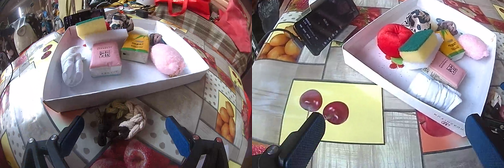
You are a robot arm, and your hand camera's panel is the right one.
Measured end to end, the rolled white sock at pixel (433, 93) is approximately 8.2cm.
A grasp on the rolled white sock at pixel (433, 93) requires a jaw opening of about 3.9cm.
